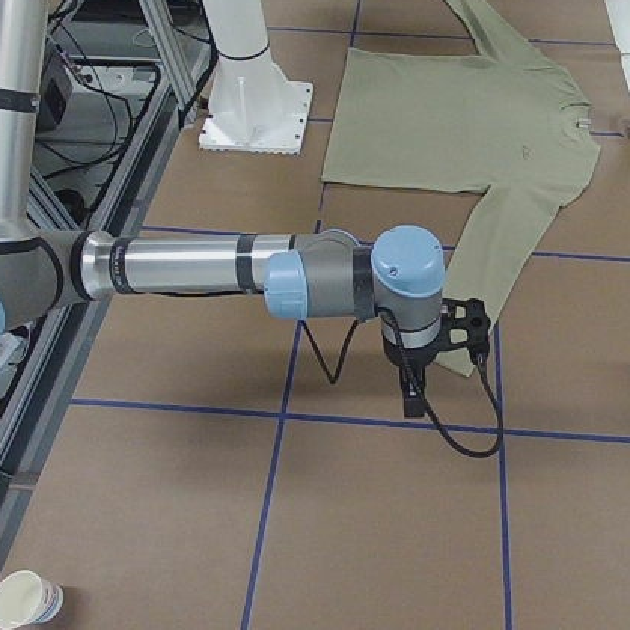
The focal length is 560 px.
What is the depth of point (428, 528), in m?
0.914
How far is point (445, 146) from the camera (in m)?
1.424
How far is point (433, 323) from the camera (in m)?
0.646
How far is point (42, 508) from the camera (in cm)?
93.3
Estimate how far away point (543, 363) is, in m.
1.086
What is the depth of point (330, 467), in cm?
97.0
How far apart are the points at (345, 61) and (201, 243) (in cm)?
106.1
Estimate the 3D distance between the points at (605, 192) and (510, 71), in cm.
49.0
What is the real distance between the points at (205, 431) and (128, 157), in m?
1.806
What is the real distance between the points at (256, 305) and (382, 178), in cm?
43.8
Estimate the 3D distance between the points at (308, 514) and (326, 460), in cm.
9.1
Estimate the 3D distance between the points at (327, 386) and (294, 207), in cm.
46.0
